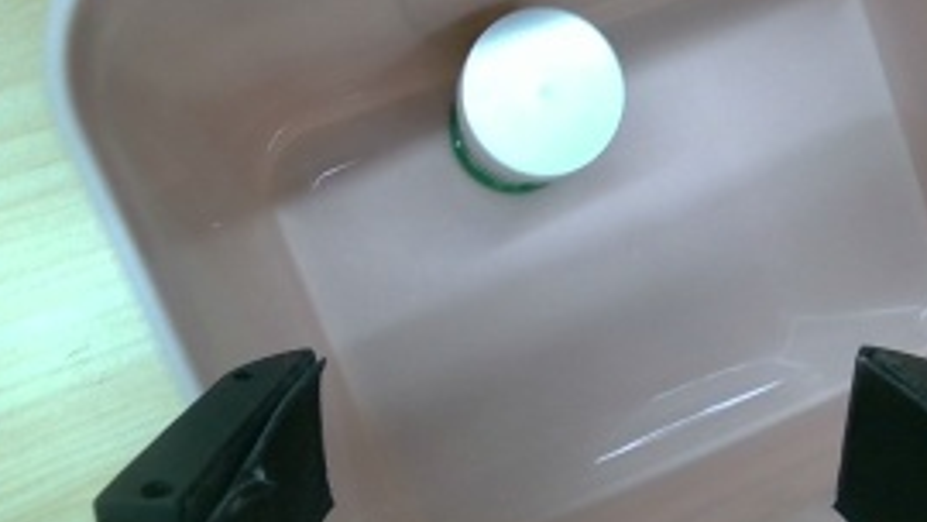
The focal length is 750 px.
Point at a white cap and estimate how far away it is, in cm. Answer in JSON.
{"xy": [544, 94], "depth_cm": 18.1}
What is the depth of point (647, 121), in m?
0.240
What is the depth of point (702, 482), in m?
0.244
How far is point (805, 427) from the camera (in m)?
0.253
